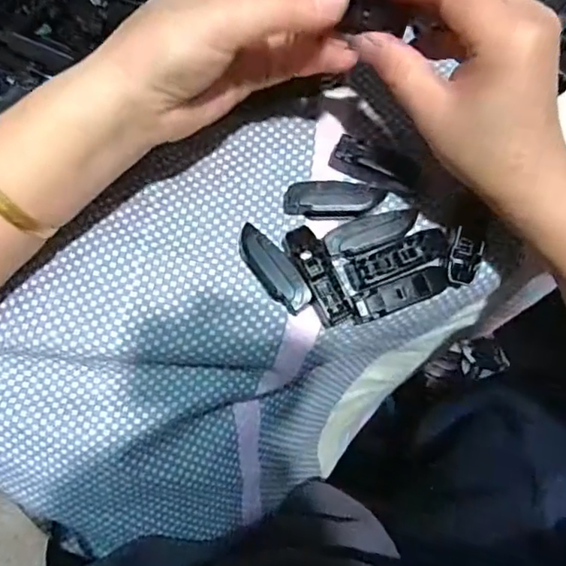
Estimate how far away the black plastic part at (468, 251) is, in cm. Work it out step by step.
Edge pixels: (465, 228), (454, 284)
True size: about 3.2 cm
Size in pixels = sqrt((465 - 454)^2 + (284 - 228)^2) = 57 px
Focal length: about 560 px
Distance from the camera = focal length * true size / size in pixels = 560 * 3.2 / 57 = 31.4 cm
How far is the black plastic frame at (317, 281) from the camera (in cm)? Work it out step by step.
Edge pixels: (295, 229), (342, 323)
True size: about 5.7 cm
Size in pixels = sqrt((342 - 295)^2 + (323 - 229)^2) = 105 px
Distance from the camera = focal length * true size / size in pixels = 560 * 5.7 / 105 = 30.4 cm
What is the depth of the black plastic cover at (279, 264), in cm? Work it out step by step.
Edge pixels: (242, 228), (303, 309)
True size: about 5.5 cm
Size in pixels = sqrt((303 - 242)^2 + (309 - 228)^2) = 101 px
Distance from the camera = focal length * true size / size in pixels = 560 * 5.5 / 101 = 30.5 cm
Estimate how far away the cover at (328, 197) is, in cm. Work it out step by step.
Edge pixels: (283, 196), (385, 196)
True size: about 5.7 cm
Size in pixels = 385 - 283 = 102 px
Distance from the camera = focal length * true size / size in pixels = 560 * 5.7 / 102 = 31.3 cm
